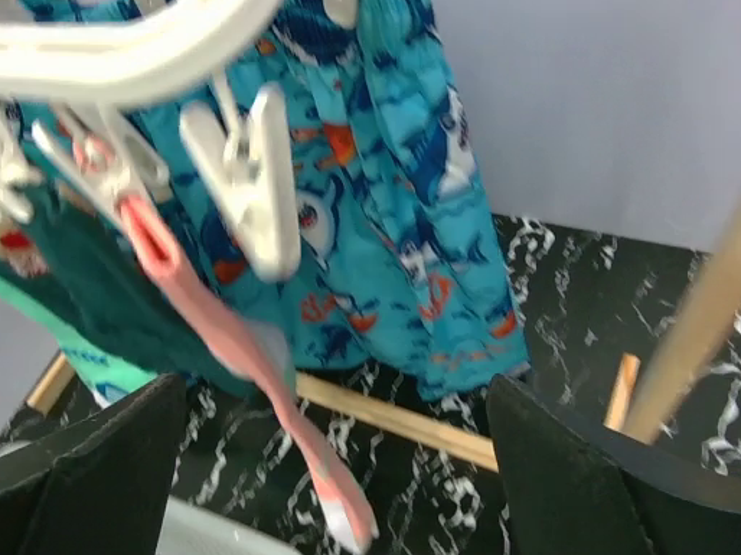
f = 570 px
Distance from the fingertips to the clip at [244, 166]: 80 millimeters.
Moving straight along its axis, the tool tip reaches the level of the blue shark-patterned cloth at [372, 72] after 167 millimeters.
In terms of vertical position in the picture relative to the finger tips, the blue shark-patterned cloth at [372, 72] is further up.
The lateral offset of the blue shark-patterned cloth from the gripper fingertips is 16 millimeters to the right.
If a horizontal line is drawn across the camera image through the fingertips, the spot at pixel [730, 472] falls below it.
